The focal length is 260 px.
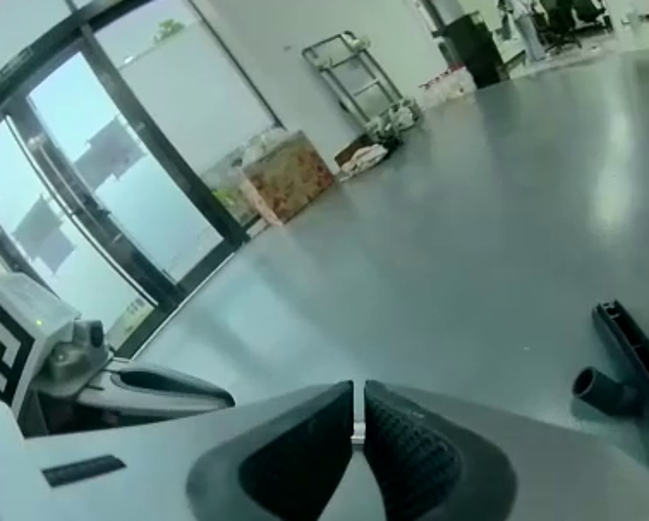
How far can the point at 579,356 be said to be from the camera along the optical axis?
243 millimetres

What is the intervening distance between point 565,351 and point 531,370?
0.057 metres

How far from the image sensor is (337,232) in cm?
114.2

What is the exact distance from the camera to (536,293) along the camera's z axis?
0.356 meters

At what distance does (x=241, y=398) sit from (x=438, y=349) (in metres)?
0.553

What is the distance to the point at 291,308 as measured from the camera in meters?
0.889

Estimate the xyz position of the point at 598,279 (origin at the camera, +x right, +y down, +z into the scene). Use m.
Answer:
(0.434, 0.033, 0.284)

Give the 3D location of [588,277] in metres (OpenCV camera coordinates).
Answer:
(0.427, 0.030, 0.300)

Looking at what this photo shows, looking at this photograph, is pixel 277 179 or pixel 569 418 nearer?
pixel 569 418

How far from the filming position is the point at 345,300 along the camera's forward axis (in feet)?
2.362

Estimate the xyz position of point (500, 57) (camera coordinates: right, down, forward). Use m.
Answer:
(2.219, -2.691, 2.413)

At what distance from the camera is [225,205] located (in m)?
2.219

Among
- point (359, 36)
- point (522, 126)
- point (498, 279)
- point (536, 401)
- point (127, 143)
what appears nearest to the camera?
point (536, 401)

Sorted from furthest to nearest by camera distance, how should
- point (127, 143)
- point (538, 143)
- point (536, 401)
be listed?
point (127, 143) → point (538, 143) → point (536, 401)

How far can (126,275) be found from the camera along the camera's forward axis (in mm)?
1915

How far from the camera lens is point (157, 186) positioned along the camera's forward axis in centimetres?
193.6

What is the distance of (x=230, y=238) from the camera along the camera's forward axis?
222.4 cm

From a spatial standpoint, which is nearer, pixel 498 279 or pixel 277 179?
pixel 498 279

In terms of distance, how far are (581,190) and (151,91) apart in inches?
109.20

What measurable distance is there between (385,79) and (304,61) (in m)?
0.785

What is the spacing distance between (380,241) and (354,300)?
0.250m

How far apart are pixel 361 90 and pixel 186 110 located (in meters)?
1.542
